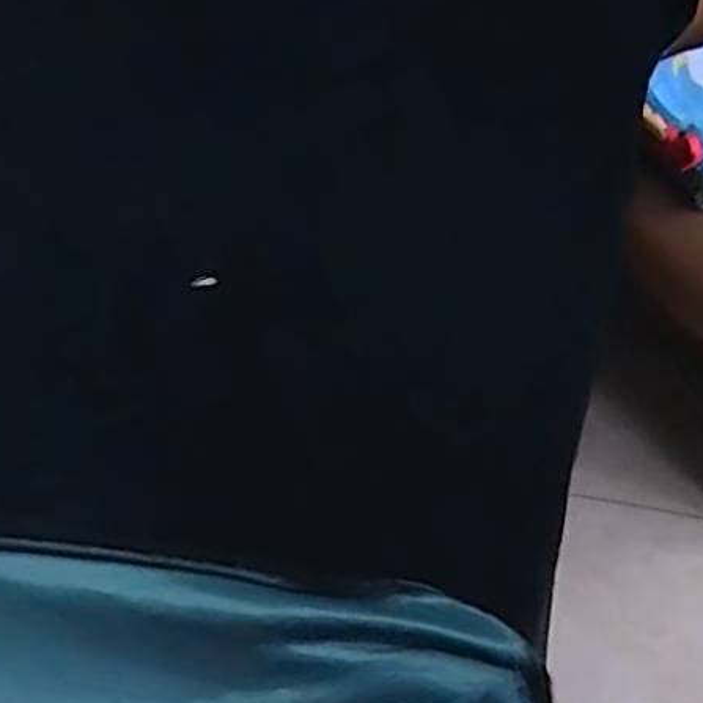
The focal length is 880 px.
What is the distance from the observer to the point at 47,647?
0.592 m

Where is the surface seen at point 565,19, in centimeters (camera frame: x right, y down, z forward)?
(27.8, -42.6, 113.6)

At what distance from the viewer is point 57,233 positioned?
2.965 ft

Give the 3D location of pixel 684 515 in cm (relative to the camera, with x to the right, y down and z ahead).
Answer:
(51.5, 25.2, 131.1)

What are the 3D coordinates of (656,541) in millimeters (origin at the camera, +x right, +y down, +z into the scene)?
(469, 292, 1306)

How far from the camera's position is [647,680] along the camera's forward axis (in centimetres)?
122.1

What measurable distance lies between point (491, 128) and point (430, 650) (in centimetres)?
82.3

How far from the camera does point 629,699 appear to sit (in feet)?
3.967

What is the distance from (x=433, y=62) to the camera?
1.195 m

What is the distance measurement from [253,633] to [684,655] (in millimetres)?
909

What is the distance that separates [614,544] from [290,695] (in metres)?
0.873

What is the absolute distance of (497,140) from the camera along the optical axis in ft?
3.906

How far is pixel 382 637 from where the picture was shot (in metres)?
0.547

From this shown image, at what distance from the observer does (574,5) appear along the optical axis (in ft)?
3.702

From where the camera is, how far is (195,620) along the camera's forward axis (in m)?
0.577
